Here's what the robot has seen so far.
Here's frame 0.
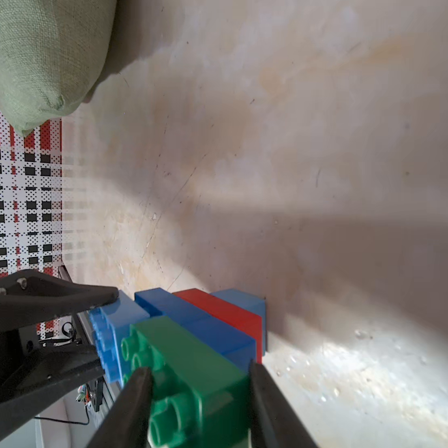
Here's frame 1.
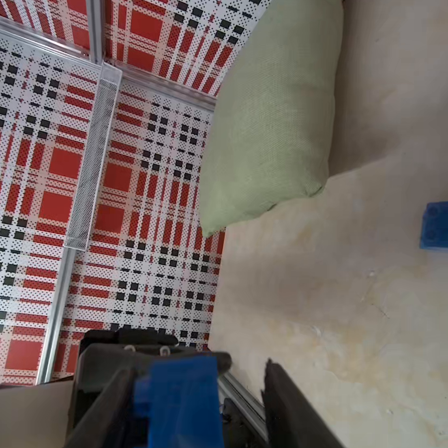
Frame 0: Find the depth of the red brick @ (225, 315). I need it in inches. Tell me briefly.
Maybe 5.5 in.
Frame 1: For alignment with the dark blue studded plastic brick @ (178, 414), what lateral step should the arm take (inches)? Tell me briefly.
0.2 in left.
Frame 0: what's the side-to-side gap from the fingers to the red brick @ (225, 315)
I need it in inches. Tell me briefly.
Close to 0.6 in right.
